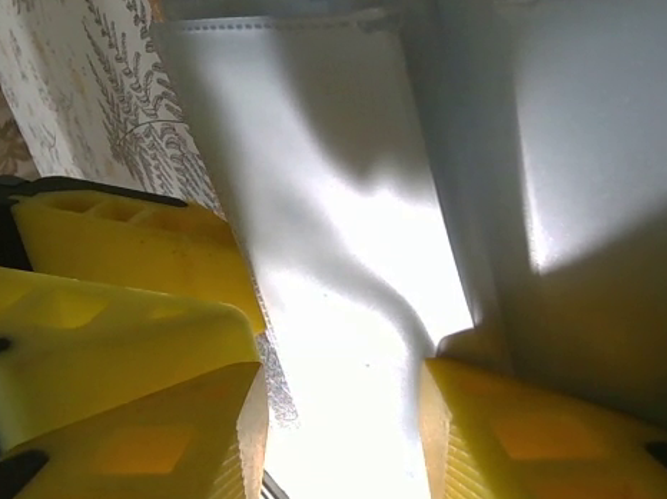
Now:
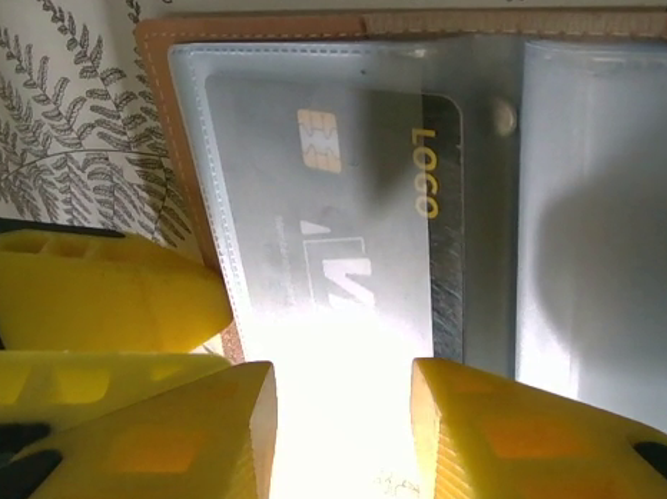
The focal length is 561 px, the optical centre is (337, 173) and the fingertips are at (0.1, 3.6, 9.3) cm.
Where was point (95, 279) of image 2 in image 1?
[134, 243]
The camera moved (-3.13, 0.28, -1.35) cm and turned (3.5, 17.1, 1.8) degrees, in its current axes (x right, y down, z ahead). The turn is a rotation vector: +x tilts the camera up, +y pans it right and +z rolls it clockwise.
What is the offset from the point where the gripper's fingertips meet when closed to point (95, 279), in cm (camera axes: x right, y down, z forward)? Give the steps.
In image 1: (134, 243)
Lens distortion: small
Without the rotation = (134, 243) rotated by (-3.5, -17.1, -1.8) degrees = (-86, 305)
Parallax in x = -86 - 95 = -181 px
Pixels from centre = -86 - 337 = -423 px
Depth = (focal length * move right - pixels from centre * move ahead) / parallax = (561 * (-3.13) - (-423) * (-1.35)) / (-181) = (-1755.93 - 571.05) / (-181) = -2326.98 / (-181) = 12.9 cm
Right of the camera = (x - centre x) * depth / focal length = (95 - 337) * 12.9 / 561 = -5.6 cm
Down from the camera = (y - centre y) * depth / focal length = (279 - 173) * 12.9 / 561 = 2.4 cm
From the fingertips = (right, down, depth) - fingertips = (-5.6, 2.4, 12.9) - (0.1, 3.6, 9.3) = (-5.7, -1.2, 3.6) cm
Between the fingers? no
